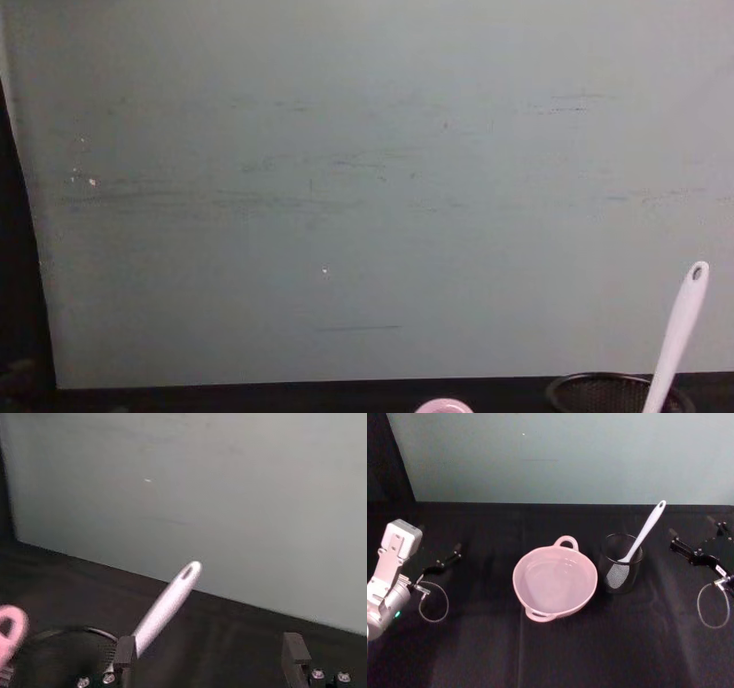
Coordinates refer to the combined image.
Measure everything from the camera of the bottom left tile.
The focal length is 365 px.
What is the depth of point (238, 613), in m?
0.47
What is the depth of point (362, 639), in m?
0.43
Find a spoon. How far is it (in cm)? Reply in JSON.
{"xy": [166, 604], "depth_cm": 23.4}
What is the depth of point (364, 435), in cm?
63.3
